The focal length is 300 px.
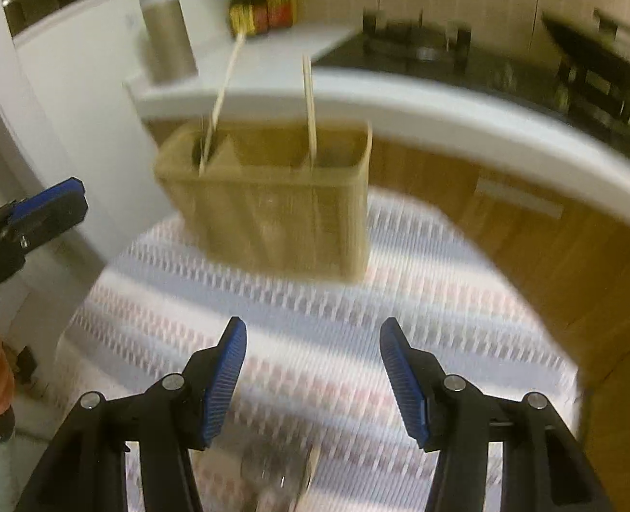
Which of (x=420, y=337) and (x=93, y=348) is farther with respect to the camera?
(x=93, y=348)

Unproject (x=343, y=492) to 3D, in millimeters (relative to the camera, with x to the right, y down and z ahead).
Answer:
(24, 201, 192)

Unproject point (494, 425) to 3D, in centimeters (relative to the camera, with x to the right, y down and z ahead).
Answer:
(5.0, 4.7, 6.1)

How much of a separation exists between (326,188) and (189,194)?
12.2 centimetres

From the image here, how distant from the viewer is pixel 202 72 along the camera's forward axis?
0.469 metres

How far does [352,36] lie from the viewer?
51.6cm

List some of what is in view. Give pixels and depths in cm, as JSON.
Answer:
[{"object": "striped woven cloth", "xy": [316, 306], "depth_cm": 29.6}, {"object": "tan divided utensil holder", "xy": [268, 210], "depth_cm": 22.4}]

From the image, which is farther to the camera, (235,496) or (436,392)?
(235,496)

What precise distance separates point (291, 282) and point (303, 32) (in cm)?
65.0

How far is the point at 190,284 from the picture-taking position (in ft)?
1.085

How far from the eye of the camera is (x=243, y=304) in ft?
1.010

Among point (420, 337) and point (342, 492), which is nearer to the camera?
point (342, 492)

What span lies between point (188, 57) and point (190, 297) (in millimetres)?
431

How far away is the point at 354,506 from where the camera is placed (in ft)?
0.601

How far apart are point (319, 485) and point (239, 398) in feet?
0.364

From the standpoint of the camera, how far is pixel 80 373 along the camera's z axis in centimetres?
27.3

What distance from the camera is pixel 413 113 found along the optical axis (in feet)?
1.008

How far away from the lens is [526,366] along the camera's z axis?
0.223 metres
